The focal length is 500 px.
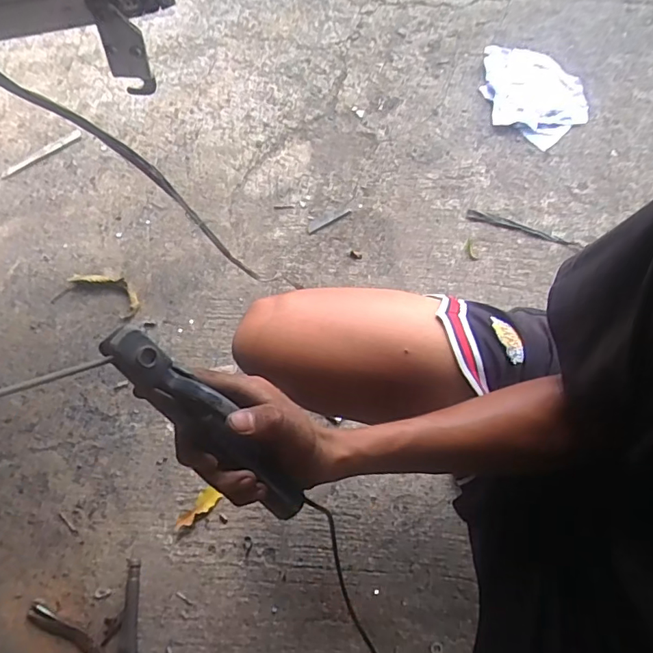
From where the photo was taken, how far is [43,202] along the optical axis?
100.8 cm

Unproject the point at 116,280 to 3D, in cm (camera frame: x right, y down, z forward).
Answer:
(-39.3, -8.6, 93.6)

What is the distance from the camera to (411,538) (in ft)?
2.506

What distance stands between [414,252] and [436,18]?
20.97 inches

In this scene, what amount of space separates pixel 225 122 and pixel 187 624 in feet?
3.014

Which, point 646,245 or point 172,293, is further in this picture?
point 172,293

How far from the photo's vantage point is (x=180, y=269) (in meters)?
0.942

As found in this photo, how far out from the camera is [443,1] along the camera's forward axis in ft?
3.448

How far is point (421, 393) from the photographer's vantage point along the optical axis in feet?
1.685

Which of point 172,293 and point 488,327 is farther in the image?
point 172,293

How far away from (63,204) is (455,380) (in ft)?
2.891

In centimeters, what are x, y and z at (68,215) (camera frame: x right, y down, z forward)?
(-51.4, -22.1, 99.7)

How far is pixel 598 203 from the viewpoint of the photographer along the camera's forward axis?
870 mm

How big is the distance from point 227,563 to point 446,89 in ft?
3.116

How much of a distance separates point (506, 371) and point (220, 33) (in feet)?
3.296

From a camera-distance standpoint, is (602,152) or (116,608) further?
(602,152)

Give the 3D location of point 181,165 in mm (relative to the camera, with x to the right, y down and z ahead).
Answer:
(-294, -326, 1016)

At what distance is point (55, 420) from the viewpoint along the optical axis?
0.877 m

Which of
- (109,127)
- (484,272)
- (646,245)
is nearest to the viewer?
(646,245)

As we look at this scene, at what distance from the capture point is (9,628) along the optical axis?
0.788 m

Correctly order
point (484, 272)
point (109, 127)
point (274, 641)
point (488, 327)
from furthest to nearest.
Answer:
point (109, 127)
point (484, 272)
point (274, 641)
point (488, 327)

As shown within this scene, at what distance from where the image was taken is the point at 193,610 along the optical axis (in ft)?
2.520

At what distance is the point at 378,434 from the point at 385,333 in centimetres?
13.5
